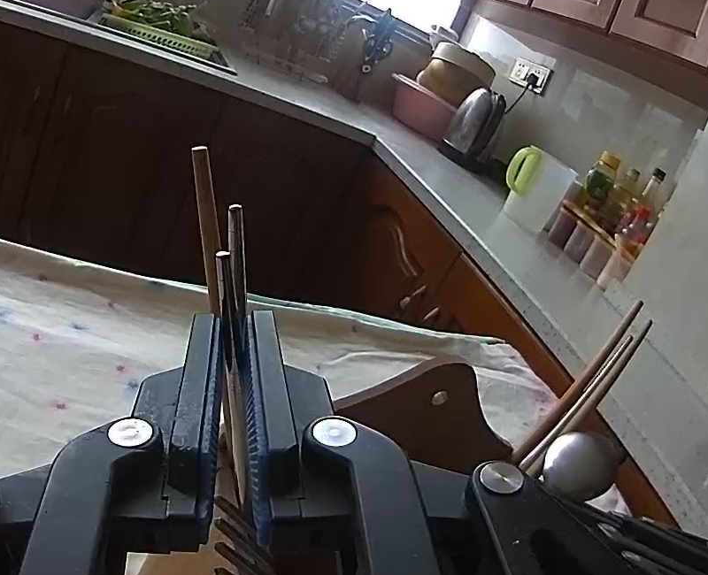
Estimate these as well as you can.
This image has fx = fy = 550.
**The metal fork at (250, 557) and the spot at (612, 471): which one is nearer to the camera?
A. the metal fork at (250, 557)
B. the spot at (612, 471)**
A. the metal fork at (250, 557)

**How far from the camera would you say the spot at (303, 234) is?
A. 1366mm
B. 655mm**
A. 1366mm

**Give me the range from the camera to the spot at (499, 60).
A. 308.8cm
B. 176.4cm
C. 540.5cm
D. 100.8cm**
B. 176.4cm

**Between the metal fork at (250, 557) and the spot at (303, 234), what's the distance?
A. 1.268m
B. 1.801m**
A. 1.268m

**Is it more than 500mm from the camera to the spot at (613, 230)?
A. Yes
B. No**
A. Yes

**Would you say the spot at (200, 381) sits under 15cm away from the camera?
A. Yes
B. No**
A. Yes

